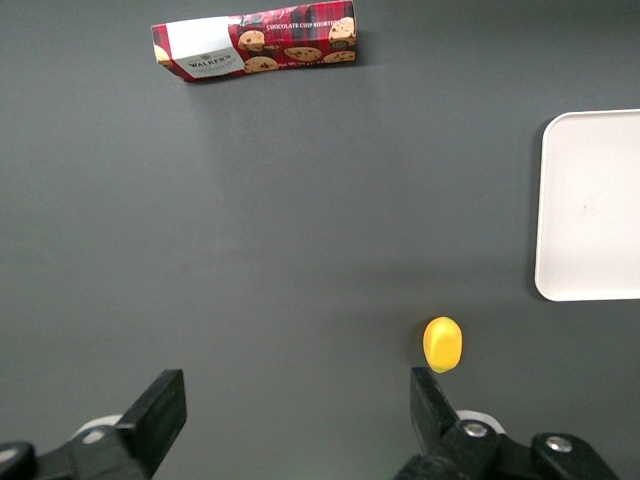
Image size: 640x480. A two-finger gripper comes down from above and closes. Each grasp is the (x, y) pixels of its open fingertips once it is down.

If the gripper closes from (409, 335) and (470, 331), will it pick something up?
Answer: Yes

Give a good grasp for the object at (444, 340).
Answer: [[415, 341], [463, 341]]

